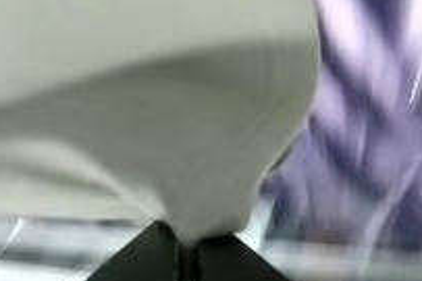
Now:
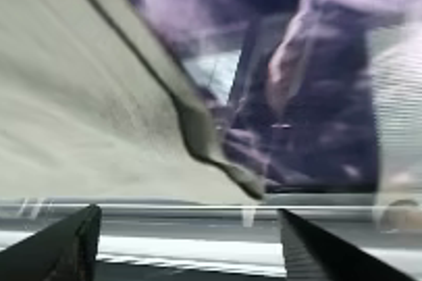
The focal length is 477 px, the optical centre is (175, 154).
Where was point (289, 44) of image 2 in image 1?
out of view
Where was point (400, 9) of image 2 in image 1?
out of view
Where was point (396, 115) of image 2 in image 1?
out of view
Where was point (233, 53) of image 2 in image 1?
out of view
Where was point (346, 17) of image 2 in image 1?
out of view
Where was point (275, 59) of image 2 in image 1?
out of view
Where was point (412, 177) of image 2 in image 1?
out of view
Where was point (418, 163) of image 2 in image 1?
out of view
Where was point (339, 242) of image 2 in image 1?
on the gripper
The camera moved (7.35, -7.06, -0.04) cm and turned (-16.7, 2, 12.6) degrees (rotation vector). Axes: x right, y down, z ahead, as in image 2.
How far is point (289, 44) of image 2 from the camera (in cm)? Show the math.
In image 1: out of view, so can't triangulate
Depth ≈ 16.3 cm
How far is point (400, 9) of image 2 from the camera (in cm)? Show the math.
In image 1: out of view, so can't triangulate
Depth ≈ 14.4 cm
